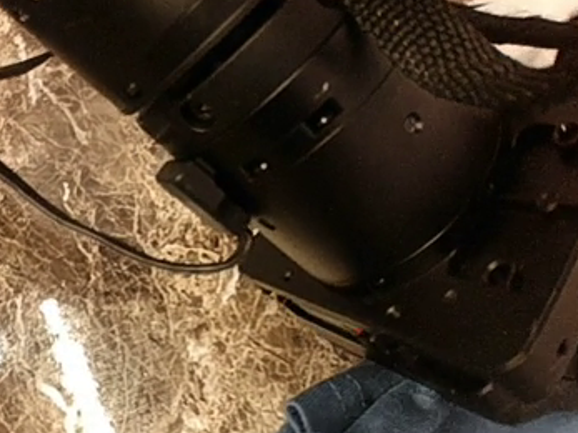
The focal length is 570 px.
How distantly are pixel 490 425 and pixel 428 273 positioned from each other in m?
0.098

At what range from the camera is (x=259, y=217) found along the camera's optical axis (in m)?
0.106

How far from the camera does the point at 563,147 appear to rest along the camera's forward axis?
0.101 metres

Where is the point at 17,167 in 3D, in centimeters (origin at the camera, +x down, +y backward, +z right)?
(-2.2, -22.6, -11.7)

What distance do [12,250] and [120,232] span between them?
0.048m

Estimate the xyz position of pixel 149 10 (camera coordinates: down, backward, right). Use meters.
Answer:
(-0.030, -0.077, -0.020)

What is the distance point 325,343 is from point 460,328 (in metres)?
0.102

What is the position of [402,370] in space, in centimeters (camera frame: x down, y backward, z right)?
(3.4, -12.1, 2.5)

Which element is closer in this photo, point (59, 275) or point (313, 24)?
point (313, 24)

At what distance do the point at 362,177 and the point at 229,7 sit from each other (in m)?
0.036

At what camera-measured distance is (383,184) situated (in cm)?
9.7

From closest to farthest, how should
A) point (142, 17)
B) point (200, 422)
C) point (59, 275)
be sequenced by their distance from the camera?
point (142, 17) < point (200, 422) < point (59, 275)

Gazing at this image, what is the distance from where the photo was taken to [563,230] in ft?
0.299

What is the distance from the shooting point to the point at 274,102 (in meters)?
0.086

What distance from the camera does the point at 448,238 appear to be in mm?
105

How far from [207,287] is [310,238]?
0.346 feet

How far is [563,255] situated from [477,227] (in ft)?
0.068

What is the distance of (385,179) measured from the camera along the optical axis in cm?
9.6

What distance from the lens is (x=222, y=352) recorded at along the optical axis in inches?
7.63

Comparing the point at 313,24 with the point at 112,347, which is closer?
the point at 313,24

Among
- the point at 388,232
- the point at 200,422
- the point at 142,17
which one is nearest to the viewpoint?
the point at 142,17

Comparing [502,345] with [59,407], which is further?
[59,407]

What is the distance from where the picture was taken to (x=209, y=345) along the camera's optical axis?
0.195 metres
